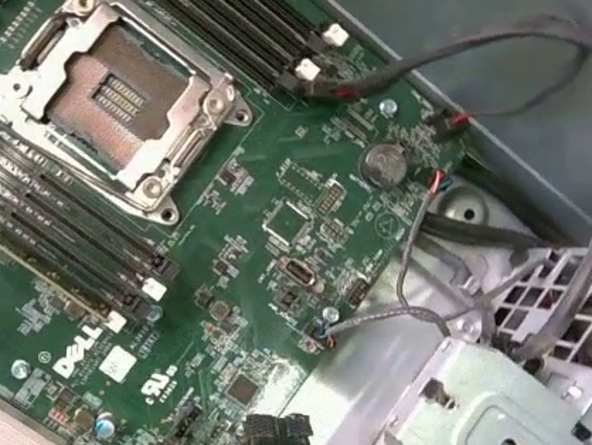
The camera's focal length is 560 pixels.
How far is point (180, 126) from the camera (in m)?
0.25
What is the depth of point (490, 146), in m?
0.27
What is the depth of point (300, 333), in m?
0.26
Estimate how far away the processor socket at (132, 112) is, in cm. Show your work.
Actual span: about 8.5 cm
Edges: (33, 36), (194, 159)
Span in pixels = sqrt((194 - 33)^2 + (159 - 36)^2) = 203 px
Depth = focal length * actual span / span in pixels = 560 * 8.5 / 203 = 23.4 cm
